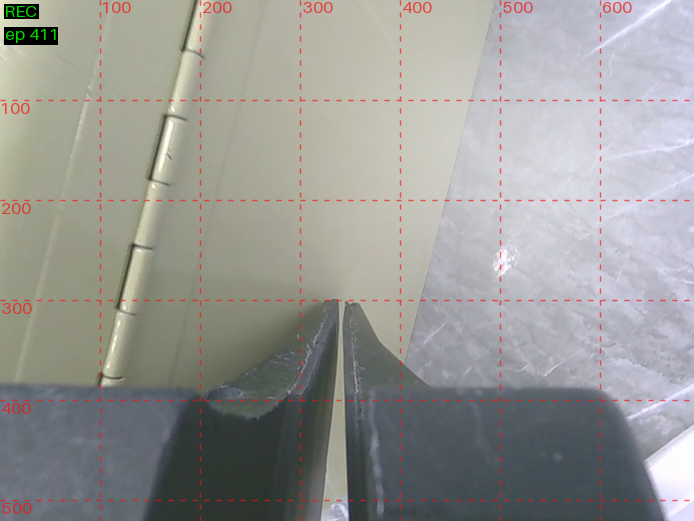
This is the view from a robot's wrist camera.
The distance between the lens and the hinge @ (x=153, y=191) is 85 mm.
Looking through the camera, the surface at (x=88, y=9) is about 71 mm away.
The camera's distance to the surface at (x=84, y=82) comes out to 73 mm.
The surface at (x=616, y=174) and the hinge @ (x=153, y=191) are 199 mm apart.
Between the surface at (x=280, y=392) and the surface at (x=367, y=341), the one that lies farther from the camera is the surface at (x=367, y=341).
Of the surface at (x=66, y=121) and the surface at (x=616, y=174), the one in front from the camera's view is the surface at (x=66, y=121).
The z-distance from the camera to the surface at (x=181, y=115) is 86 mm.
